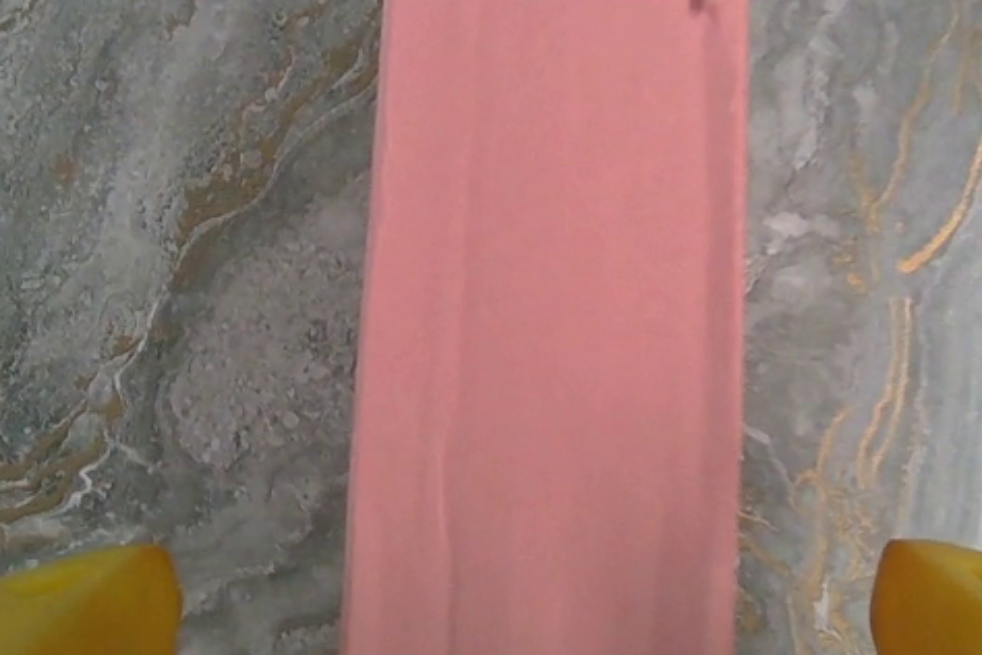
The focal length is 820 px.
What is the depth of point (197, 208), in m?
0.20
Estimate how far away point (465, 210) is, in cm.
8.9
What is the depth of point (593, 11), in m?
0.09
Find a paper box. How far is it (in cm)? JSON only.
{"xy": [554, 307], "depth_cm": 8.6}
